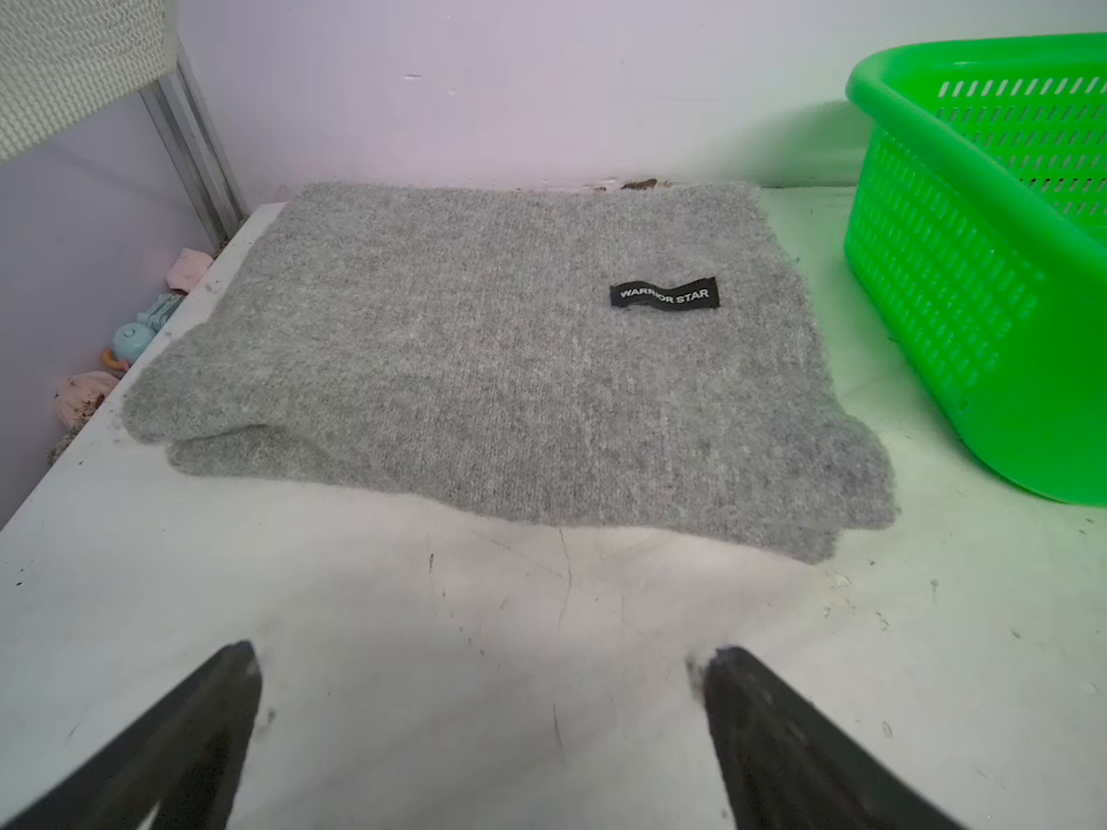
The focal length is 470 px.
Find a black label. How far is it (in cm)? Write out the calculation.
Position in the image: (694, 295)
Edges: (611, 298), (716, 293)
Size in pixels = √((716 − 611)² + (298 − 293)²) = 105 px
Real size ≈ 4.8 cm
Distance = focal length × real size / size in pixels = 470 × 4.8 / 105 = 21.5 cm
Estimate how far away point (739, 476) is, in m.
0.161
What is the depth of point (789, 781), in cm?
7.7
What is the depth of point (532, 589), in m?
0.178
